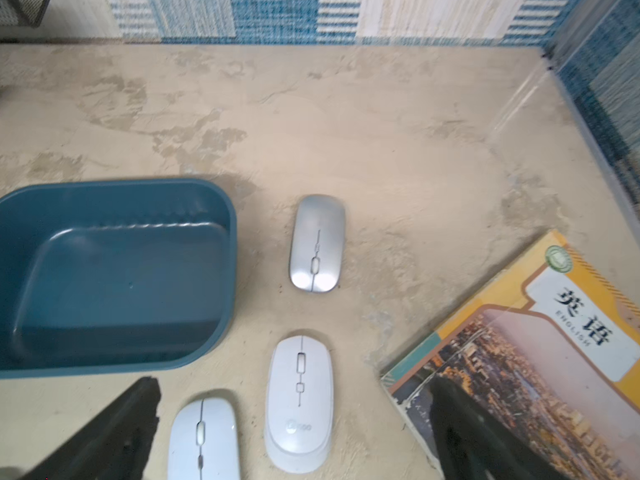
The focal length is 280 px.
[request] The spot at [536, 188] vs the spot at [432, 336]: is the first one nearer the camera? (yes/no)
[reply] No.
[request] how far away is the spot at [166, 17] from the camera in this shot
(Unit: centimeters) Just the number.
[reply] 44.8
[request] Measure the spot at [512, 447] to the spot at [536, 188], straight line. (Unit: centimeters) Just the number.
[reply] 40.5
[request] Compare the depth of the spot at [512, 447] and the spot at [55, 320]; which is closer to the camera?
[reply] spot at [512, 447]
[request] In this image, which is closer: the spot at [432, 72] or the spot at [272, 323]?
[reply] spot at [272, 323]
